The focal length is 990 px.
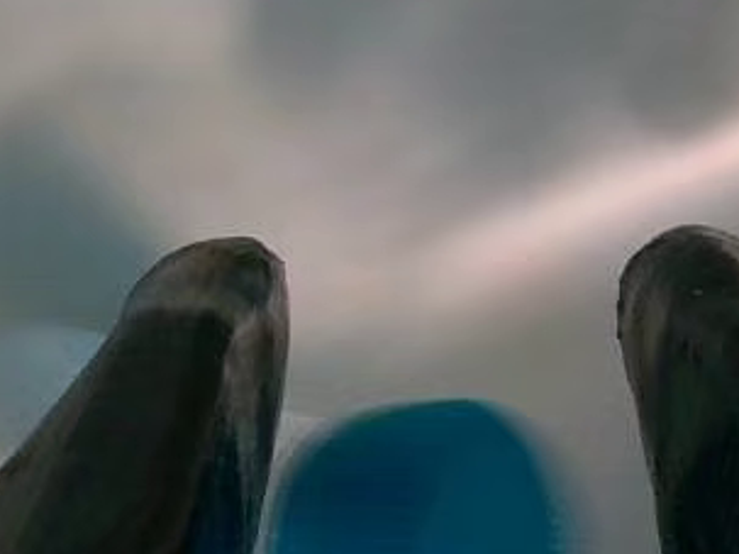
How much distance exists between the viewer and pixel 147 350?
7.2 cm

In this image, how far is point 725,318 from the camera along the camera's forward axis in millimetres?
78

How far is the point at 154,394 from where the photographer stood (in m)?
0.068

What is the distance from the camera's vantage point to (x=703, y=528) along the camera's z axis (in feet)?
0.258

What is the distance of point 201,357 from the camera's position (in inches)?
2.84

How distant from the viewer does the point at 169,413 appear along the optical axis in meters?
0.067

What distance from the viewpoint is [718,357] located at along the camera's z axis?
7.6 cm

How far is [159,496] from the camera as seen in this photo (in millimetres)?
62
